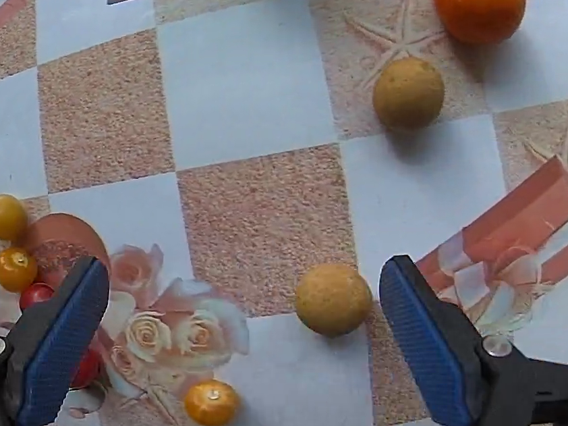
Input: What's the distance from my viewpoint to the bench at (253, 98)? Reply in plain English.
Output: The image puts the bench at (253, 98) at a depth of 16.4 cm.
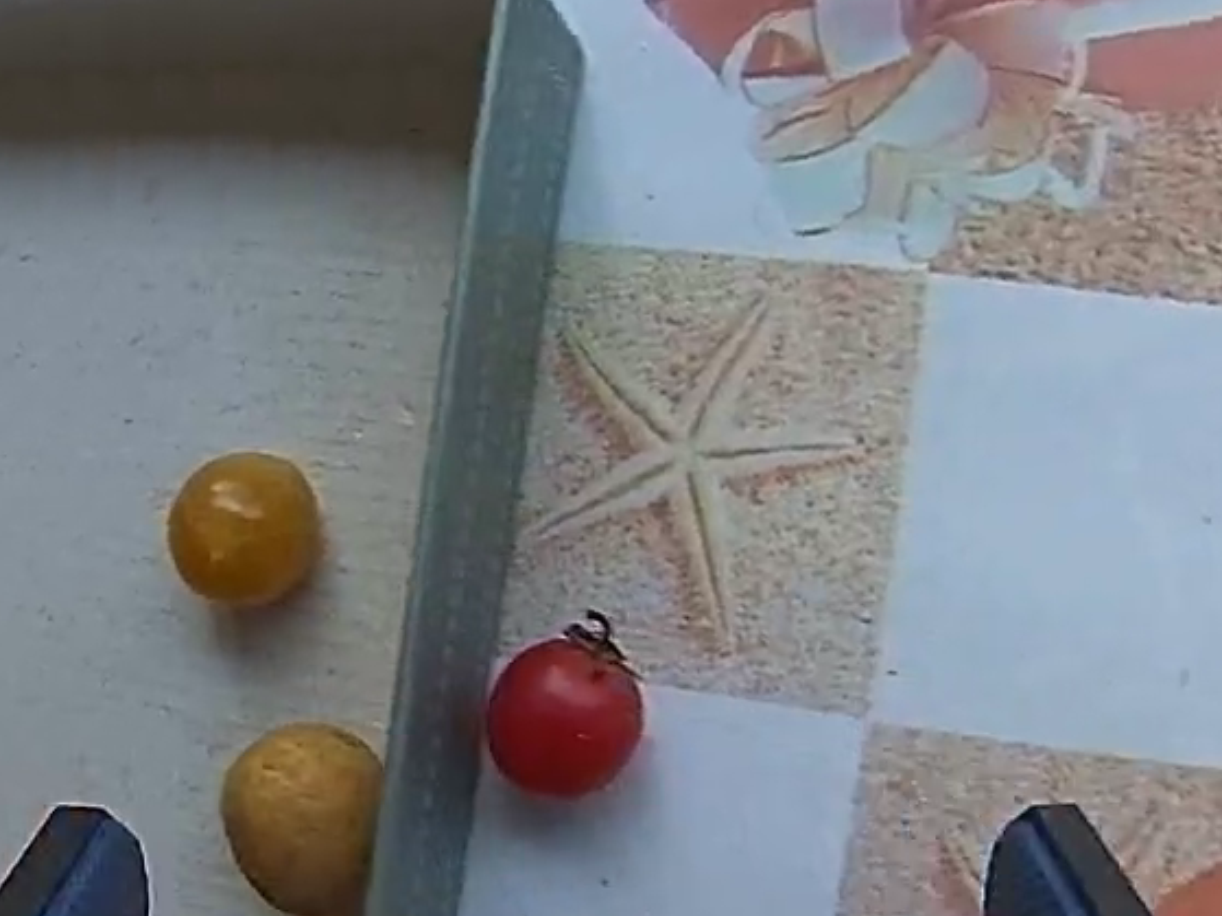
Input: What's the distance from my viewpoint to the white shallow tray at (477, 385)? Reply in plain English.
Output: The image puts the white shallow tray at (477, 385) at a depth of 17.8 cm.
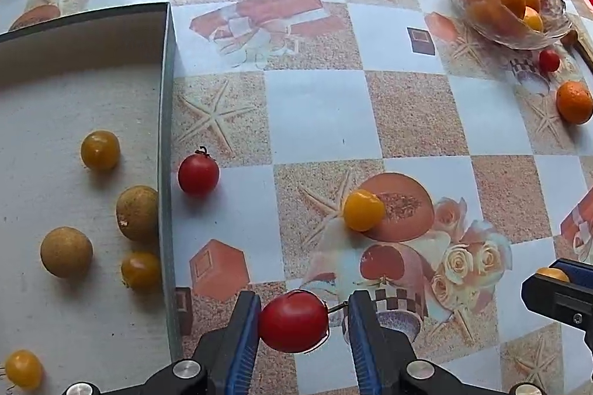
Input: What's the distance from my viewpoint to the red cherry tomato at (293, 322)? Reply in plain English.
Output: The image puts the red cherry tomato at (293, 322) at a depth of 10.9 cm.
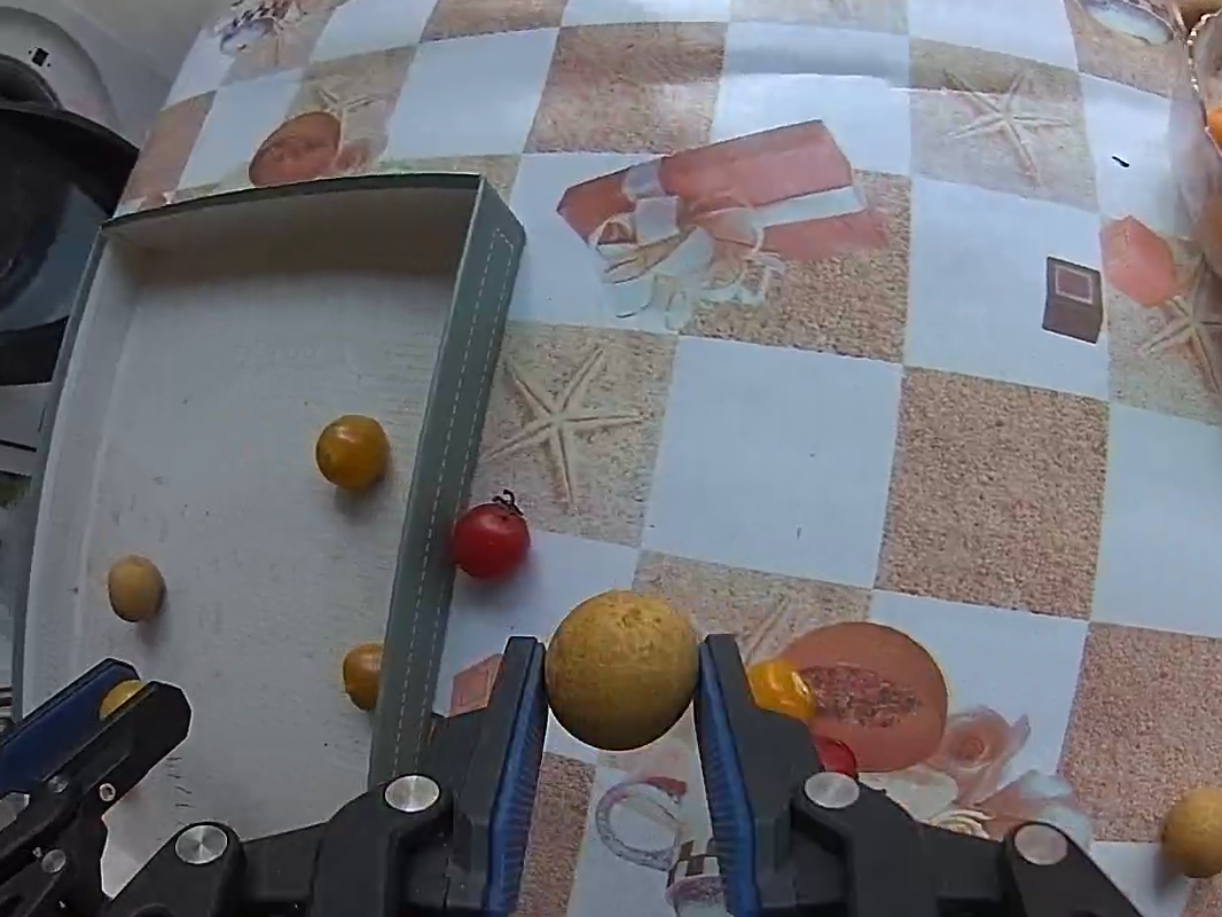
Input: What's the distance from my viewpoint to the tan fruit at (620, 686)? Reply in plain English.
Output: The image puts the tan fruit at (620, 686) at a depth of 10.6 cm.
